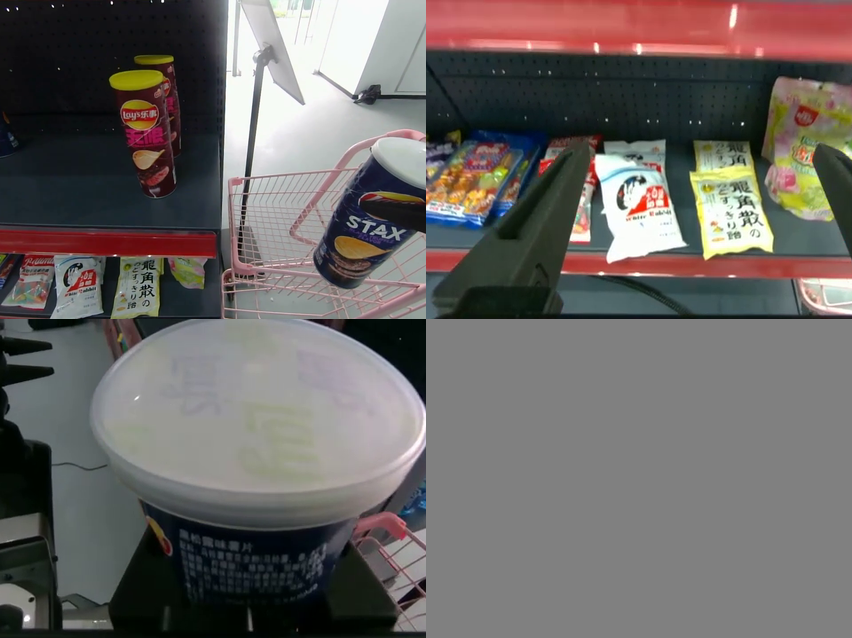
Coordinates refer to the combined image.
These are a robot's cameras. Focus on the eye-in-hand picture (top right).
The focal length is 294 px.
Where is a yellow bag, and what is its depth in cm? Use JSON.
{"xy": [727, 208], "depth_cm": 51.8}
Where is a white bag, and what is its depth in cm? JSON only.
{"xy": [634, 204], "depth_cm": 50.0}
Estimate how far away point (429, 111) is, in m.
0.632
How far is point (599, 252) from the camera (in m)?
0.482
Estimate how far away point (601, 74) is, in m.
0.549
